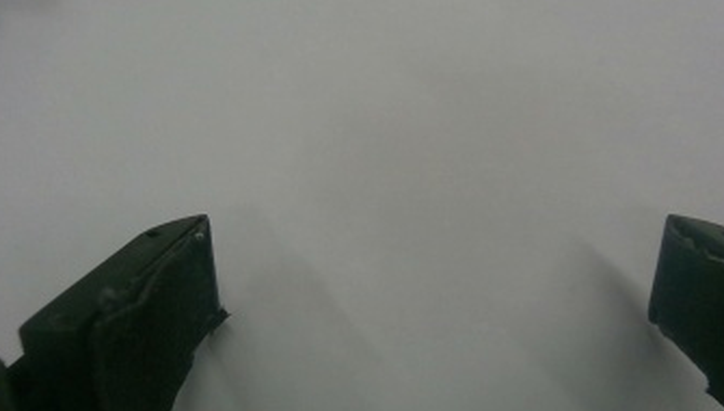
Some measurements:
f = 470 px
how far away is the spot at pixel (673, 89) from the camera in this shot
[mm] about 127 mm
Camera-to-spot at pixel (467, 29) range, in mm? about 141 mm
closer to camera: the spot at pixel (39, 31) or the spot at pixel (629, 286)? the spot at pixel (629, 286)
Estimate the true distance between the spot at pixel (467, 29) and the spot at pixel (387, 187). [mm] about 60 mm
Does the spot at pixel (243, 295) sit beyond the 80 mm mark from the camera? yes
